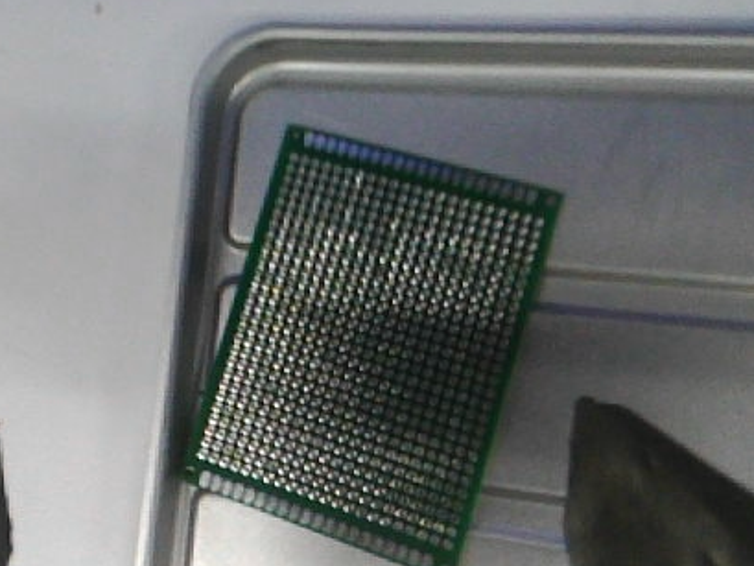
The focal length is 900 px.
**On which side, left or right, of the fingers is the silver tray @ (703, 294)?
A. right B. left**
A

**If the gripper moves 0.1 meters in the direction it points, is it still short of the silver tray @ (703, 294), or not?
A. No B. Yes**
A

